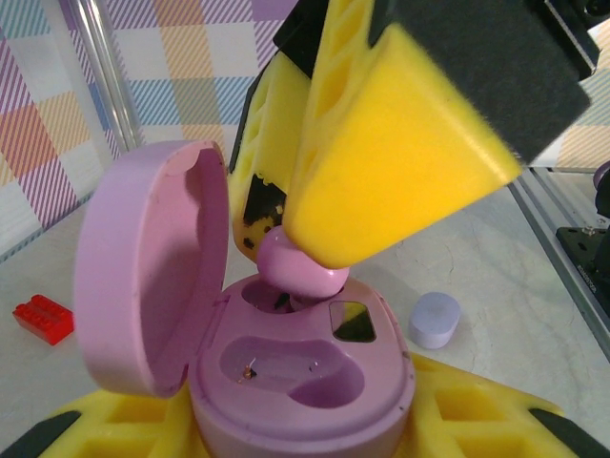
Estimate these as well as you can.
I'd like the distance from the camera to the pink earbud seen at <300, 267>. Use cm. About 7.7 cm.
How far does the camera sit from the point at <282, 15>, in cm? About 61.6 cm.
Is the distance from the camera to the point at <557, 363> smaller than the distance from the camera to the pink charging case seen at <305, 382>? No.
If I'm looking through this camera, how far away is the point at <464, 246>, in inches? About 18.9 in.
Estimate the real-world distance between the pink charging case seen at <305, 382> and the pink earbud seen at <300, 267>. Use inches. About 0.9 in.
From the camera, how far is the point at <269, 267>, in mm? About 78 mm.
